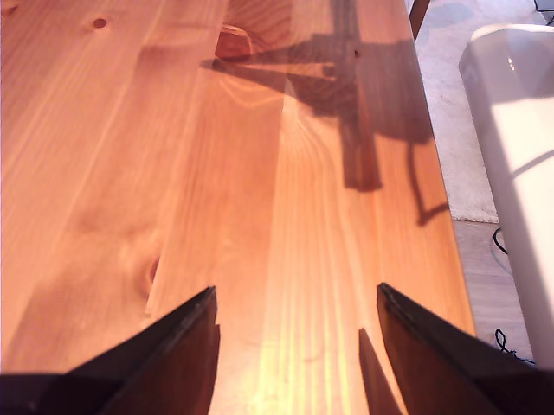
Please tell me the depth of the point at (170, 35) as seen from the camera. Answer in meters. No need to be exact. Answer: 0.26 metres
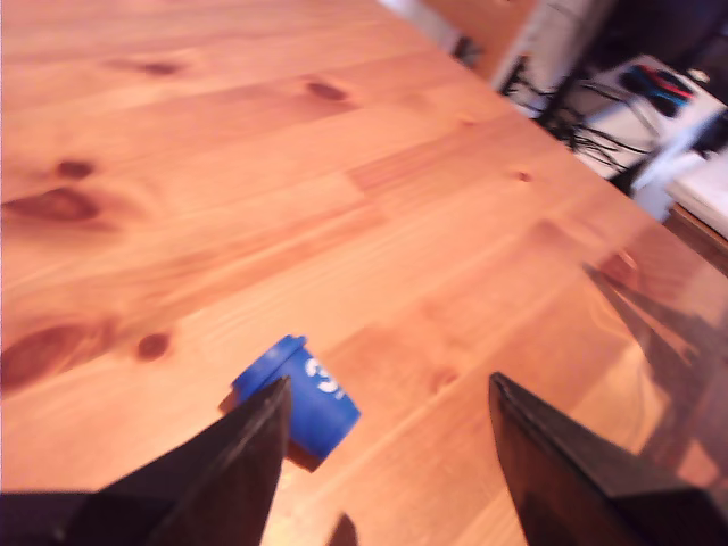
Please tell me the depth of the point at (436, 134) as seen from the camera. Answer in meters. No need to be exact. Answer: 0.38 metres
